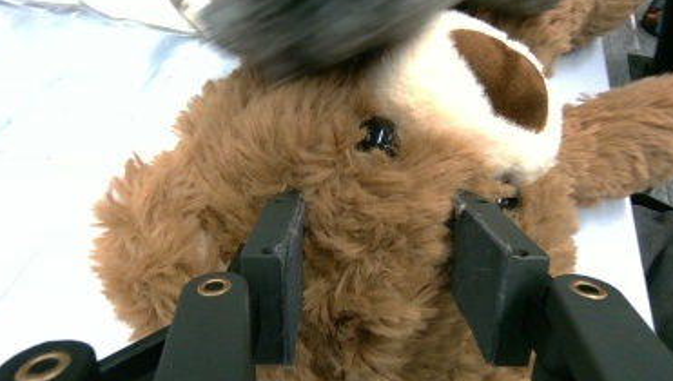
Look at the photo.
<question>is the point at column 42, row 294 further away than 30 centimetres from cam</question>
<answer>No</answer>
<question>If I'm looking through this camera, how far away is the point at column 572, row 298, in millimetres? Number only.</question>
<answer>61</answer>
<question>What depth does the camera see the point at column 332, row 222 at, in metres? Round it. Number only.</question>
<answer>0.09</answer>
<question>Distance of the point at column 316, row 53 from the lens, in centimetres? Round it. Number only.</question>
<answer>9</answer>
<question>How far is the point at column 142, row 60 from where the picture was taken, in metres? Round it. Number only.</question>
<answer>0.26</answer>
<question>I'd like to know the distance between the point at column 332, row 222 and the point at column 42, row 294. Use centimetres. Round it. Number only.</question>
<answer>16</answer>
